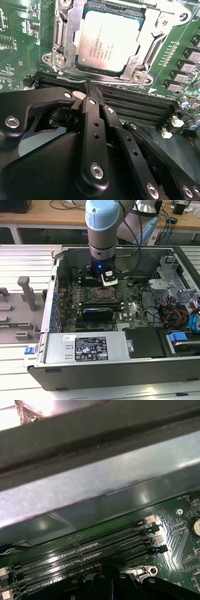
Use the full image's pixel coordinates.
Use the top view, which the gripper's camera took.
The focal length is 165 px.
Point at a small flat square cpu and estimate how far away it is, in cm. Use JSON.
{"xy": [110, 40], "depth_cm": 12.4}
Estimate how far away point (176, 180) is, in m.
0.081
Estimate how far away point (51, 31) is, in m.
0.133
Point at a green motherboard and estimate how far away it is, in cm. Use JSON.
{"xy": [4, 37], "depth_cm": 14.2}
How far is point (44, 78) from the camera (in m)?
0.160
